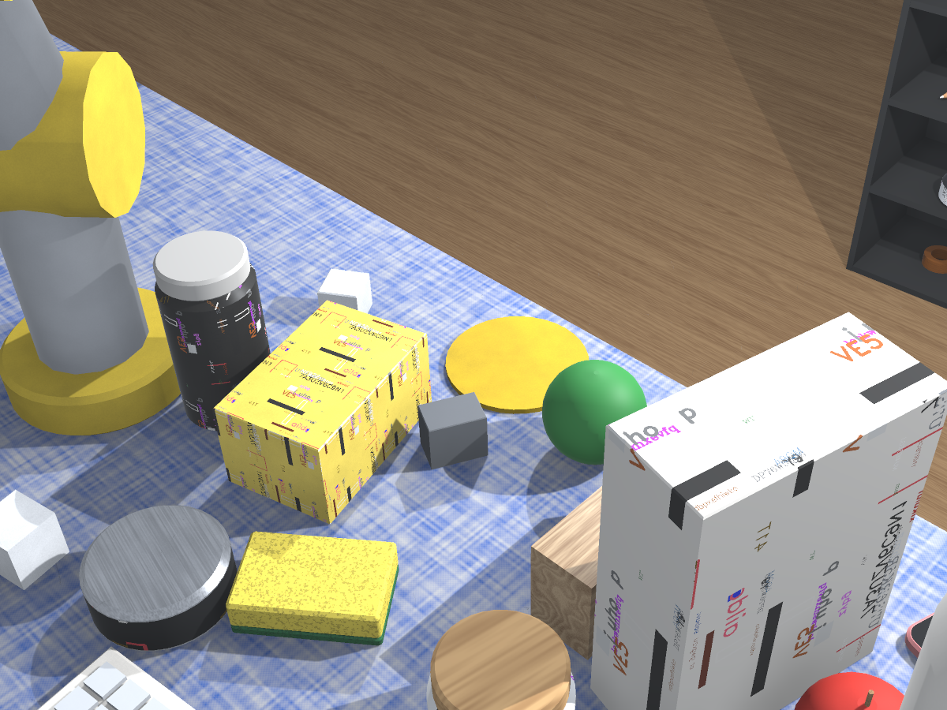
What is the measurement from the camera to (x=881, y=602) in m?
0.61

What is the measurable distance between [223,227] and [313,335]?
0.26 meters

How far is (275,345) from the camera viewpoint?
0.86m

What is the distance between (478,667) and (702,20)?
245.1cm

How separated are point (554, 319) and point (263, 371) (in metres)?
0.24

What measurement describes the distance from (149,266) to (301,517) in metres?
0.31

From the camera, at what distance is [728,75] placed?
2.50m

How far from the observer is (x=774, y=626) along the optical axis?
559 millimetres

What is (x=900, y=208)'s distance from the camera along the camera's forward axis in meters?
2.03

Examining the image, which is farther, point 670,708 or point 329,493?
point 329,493

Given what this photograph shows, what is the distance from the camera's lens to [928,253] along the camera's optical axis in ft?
6.38

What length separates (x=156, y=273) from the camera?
2.374 ft

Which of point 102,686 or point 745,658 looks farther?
point 102,686

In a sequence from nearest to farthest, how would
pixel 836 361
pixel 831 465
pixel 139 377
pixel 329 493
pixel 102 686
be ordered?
1. pixel 831 465
2. pixel 836 361
3. pixel 102 686
4. pixel 329 493
5. pixel 139 377

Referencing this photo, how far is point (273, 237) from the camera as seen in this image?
38.24 inches

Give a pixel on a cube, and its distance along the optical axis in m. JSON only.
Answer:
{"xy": [346, 289], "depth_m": 0.863}

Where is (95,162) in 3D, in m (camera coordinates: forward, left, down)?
(0.684, 0.219, -0.112)

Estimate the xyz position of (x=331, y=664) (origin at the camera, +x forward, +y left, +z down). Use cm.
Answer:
(65.1, 7.8, 17.1)

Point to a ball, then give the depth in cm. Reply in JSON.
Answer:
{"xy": [588, 407], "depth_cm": 71.9}
